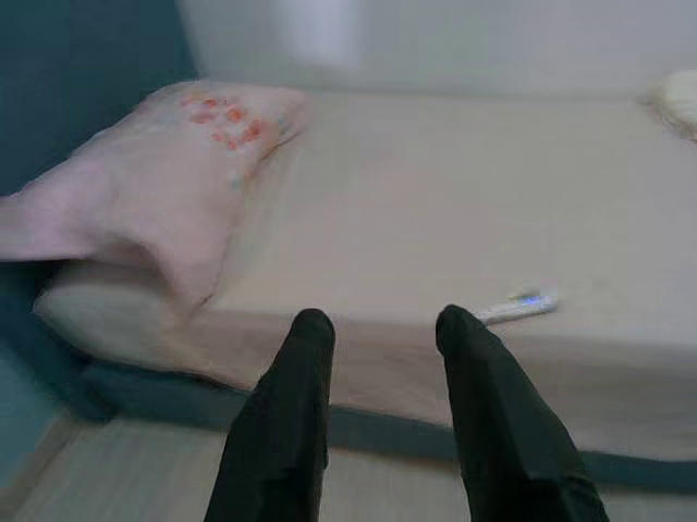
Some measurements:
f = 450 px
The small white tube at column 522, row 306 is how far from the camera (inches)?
24.6 inches
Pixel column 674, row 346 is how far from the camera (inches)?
22.8 inches
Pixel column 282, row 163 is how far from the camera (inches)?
38.3 inches
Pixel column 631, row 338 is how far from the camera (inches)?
23.1 inches
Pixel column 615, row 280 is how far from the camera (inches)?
26.1 inches
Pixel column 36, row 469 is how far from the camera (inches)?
36.8 inches
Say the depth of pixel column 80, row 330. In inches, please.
30.9 inches
